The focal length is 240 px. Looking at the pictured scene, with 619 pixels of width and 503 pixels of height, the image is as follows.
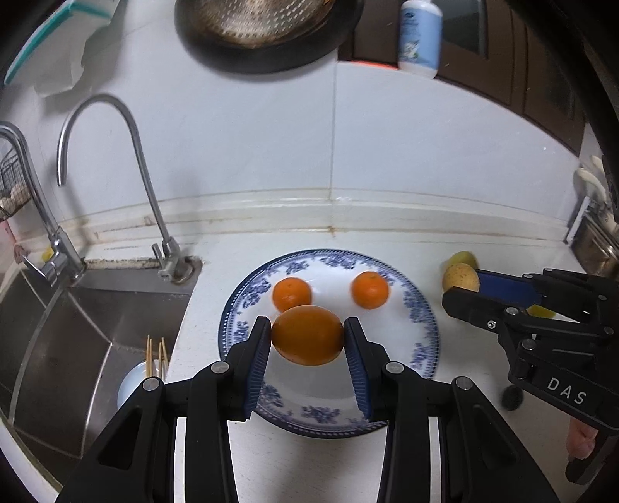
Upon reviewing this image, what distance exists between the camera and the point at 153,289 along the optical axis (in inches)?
11.31

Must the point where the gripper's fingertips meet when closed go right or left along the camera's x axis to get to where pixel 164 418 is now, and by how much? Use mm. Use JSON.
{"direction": "left", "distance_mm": 46}

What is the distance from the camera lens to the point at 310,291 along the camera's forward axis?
23.9 centimetres

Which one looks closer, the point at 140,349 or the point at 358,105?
the point at 140,349

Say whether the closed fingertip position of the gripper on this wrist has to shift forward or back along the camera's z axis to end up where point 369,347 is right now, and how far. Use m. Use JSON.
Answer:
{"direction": "back", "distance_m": 0.038}

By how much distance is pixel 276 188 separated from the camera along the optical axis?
0.331m

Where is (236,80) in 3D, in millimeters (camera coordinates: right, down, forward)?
(-87, -226, 222)

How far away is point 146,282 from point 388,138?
0.404 metres

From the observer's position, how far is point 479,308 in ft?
0.333

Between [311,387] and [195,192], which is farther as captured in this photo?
[195,192]

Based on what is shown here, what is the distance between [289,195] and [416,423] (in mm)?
325

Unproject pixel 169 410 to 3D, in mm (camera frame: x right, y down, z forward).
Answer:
(-47, 51, 60)

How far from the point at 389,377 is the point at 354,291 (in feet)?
0.562

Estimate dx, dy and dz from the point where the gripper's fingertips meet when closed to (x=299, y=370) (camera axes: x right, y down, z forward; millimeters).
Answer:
(-7, 61, 67)

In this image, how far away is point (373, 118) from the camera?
0.263 m

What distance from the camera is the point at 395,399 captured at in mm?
65

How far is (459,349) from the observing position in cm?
20.6

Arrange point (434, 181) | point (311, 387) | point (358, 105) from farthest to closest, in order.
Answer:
point (434, 181) → point (358, 105) → point (311, 387)

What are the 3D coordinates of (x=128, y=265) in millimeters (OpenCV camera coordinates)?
(-299, 4, 318)

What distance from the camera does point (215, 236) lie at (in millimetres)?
354

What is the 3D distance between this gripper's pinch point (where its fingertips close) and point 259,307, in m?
0.124

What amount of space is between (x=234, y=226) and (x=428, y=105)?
339 mm

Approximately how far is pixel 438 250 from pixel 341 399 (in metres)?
0.269

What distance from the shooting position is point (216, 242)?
343 mm

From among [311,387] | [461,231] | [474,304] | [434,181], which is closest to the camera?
[474,304]

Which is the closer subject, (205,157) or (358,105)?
(358,105)
